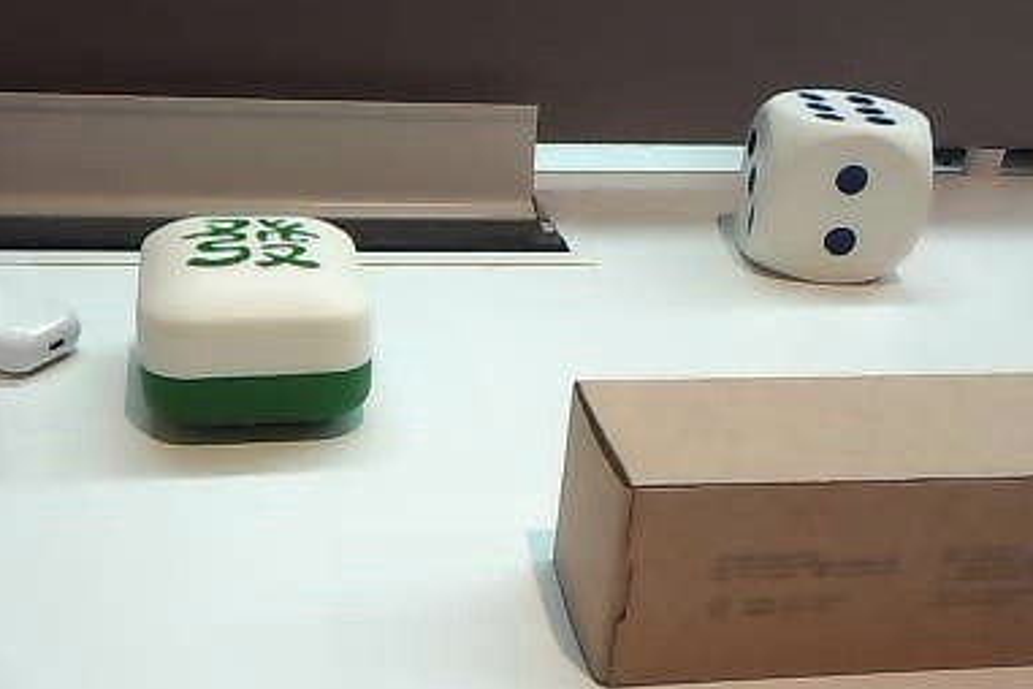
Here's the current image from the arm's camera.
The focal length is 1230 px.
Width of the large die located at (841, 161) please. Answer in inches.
3.6 in
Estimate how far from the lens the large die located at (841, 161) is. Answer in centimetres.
60.8 cm
